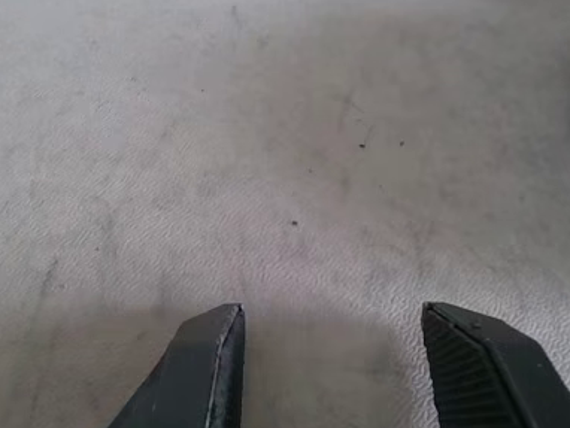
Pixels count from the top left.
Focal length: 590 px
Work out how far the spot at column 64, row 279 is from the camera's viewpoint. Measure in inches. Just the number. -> 4.6
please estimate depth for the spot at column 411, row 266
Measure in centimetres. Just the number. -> 12.3
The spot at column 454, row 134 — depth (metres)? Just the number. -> 0.149
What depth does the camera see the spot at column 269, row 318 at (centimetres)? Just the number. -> 11.3
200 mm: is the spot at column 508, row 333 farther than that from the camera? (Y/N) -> N
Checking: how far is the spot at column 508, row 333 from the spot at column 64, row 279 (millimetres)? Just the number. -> 82
